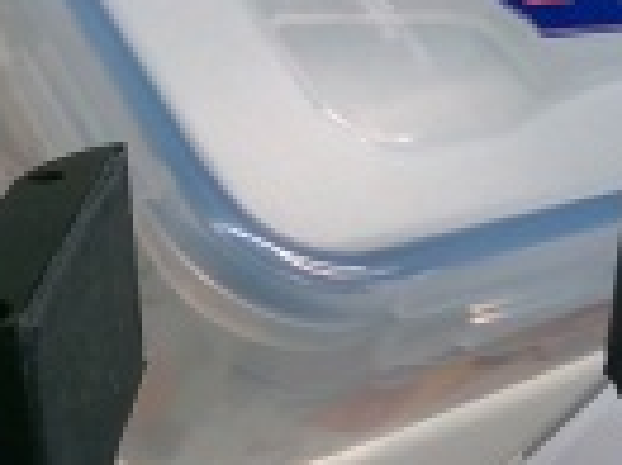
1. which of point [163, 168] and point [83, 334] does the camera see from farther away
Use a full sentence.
Checking point [163, 168] against point [83, 334], the farther from the camera turns out to be point [163, 168].
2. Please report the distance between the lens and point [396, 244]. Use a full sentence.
Looking through the camera, point [396, 244] is about 0.146 metres away.
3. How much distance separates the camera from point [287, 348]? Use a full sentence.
Point [287, 348] sits 0.142 metres from the camera.
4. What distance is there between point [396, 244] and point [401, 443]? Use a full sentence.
Taking depth into account, point [396, 244] and point [401, 443] are 0.060 metres apart.
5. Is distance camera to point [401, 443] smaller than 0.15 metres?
No
